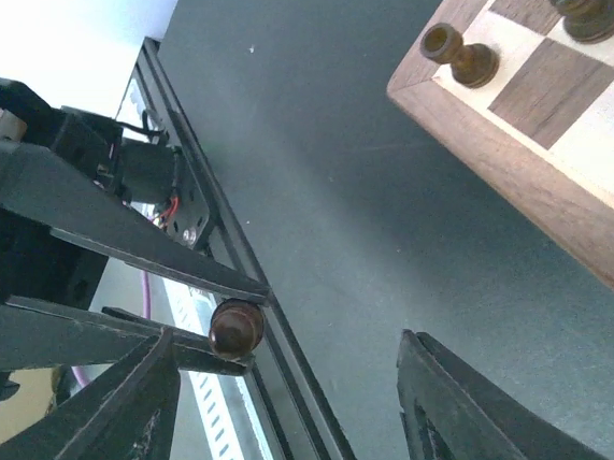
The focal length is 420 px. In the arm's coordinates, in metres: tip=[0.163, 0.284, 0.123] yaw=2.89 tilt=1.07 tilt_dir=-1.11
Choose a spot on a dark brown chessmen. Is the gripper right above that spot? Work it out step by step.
Dark brown chessmen: pixel (472, 62)
Spot straight below the gripper: (516, 341)
Error right in the picture ≈ 0.015 m, after correcting for the viewing angle (in raw pixels, the point is left of the landing spot)
Error up in the picture ≈ 0.103 m
Picture right, in the arm's axes = (cos(yaw), sin(yaw)) = (cos(2.89), sin(2.89)) = (-0.969, 0.249)
Picture up, in the arm's axes = (-sin(yaw), cos(yaw)) = (-0.249, -0.969)
Move = error right × picture right + error up × picture up = 0.015 × (-0.969, 0.249) + 0.103 × (-0.249, -0.969) = (-0.040, -0.096) m
Goal = tip + move = (0.163, 0.284) + (-0.040, -0.096) = (0.123, 0.188) m
Length of the move = √((-0.040)² + (-0.096)²) = 0.104 m
Lined up (within 0.02 m)? 0.104 ≥ 0.02, so no
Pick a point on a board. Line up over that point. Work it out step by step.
Board: pixel (540, 131)
Spot straight below the gripper: (516, 341)
Error right in the picture ≈ 0.030 m
Error up in the picture ≈ 0.072 m
Picture right, in the arm's axes = (cos(yaw), sin(yaw)) = (cos(2.89), sin(2.89)) = (-0.969, 0.249)
Picture up, in the arm's axes = (-sin(yaw), cos(yaw)) = (-0.249, -0.969)
Move = error right × picture right + error up × picture up = 0.030 × (-0.969, 0.249) + 0.072 × (-0.249, -0.969) = (-0.047, -0.062) m
Goal = tip + move = (0.163, 0.284) + (-0.047, -0.062) = (0.116, 0.222) m
Length of the move = √((-0.047)² + (-0.062)²) = 0.078 m
Lined up before moving (within 0.02 m)? 0.078 ≥ 0.02, so no
